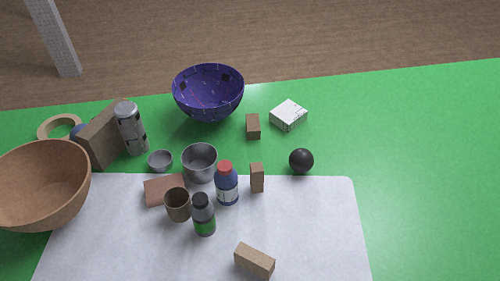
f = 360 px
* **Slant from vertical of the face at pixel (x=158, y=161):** 90 degrees
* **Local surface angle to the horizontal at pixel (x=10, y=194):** 61 degrees
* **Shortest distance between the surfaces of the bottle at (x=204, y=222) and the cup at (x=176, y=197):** 1.6 cm
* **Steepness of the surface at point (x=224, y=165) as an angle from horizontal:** 0 degrees
